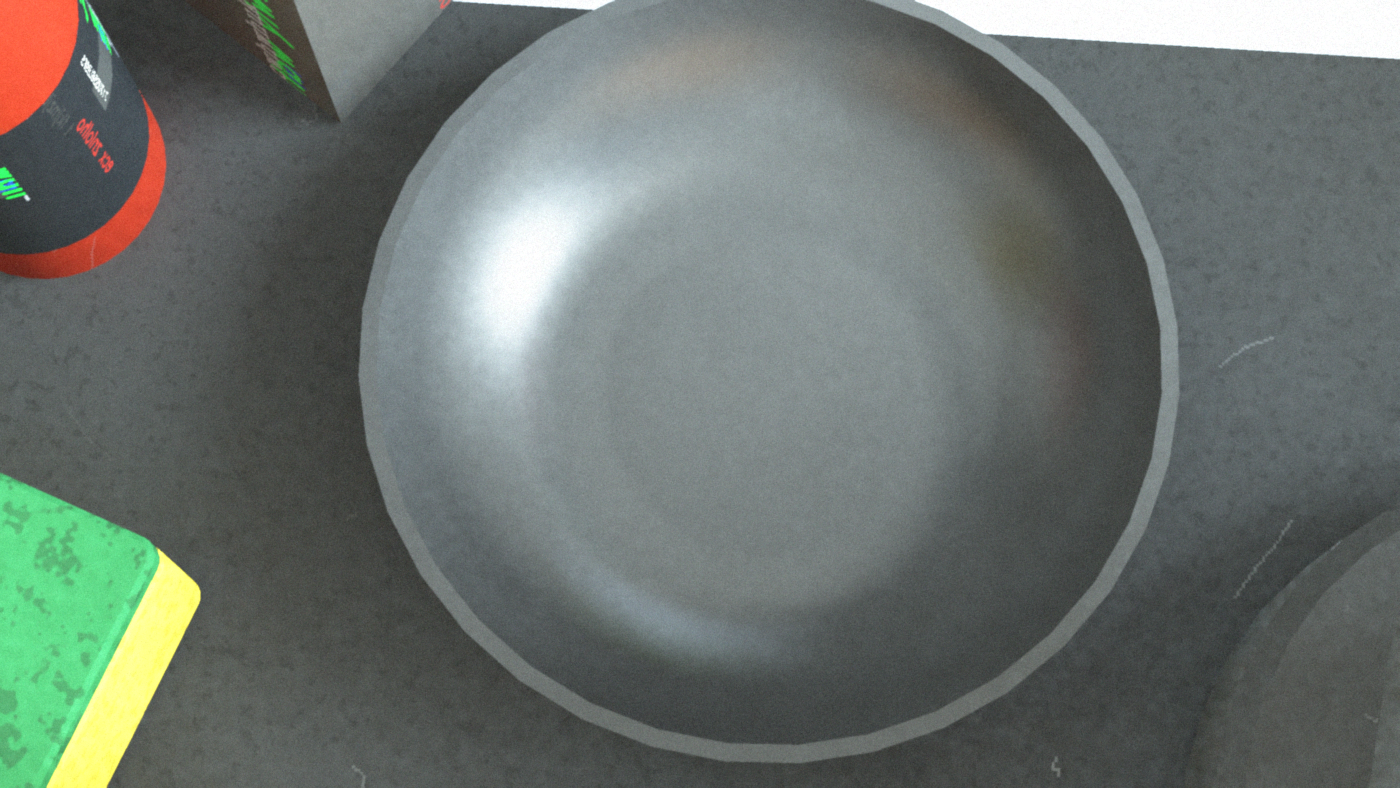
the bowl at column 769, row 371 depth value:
44 centimetres
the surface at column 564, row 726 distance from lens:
43 centimetres
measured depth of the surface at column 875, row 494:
44 centimetres
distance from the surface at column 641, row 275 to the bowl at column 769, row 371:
3 centimetres
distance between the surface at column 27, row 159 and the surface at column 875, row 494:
16 centimetres
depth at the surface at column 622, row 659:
42 centimetres
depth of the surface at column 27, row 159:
40 centimetres
